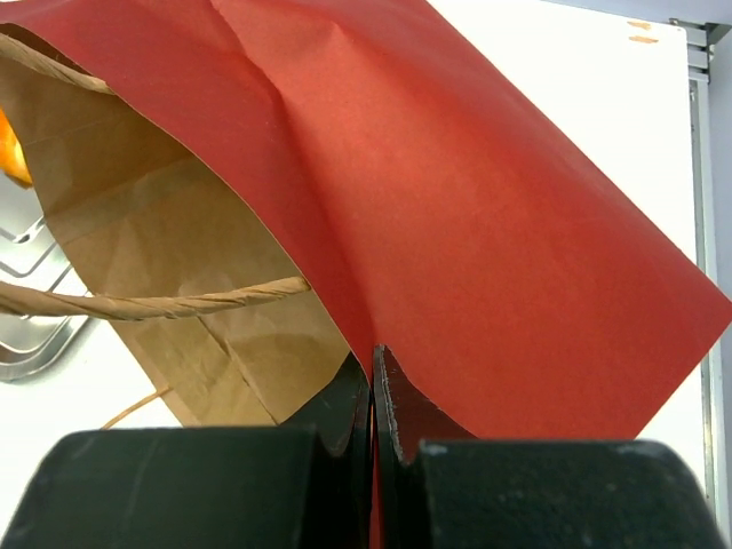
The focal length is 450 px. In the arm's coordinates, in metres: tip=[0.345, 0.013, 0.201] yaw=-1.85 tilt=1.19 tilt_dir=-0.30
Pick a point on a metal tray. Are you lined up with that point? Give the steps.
Metal tray: at (34, 262)
Spot straight below the gripper: (371, 335)
Gap right in the picture ≈ -0.255 m
Gap up in the picture ≈ 0.092 m
Picture right, in the arm's axes = (cos(yaw), sin(yaw)) = (cos(-1.85), sin(-1.85)) = (-0.276, -0.961)
Picture up, in the arm's axes = (-sin(yaw), cos(yaw)) = (0.961, -0.276)
Move = gap right × picture right + gap up × picture up = -0.255 × (-0.276, -0.961) + 0.092 × (0.961, -0.276) = (0.159, 0.220) m
Goal = tip + move = (0.345, 0.013) + (0.159, 0.220) = (0.504, 0.233) m
Length of the move = √(0.159² + 0.220²) = 0.271 m
Lined up (within 0.02 m)? 0.271 ≥ 0.02, so no
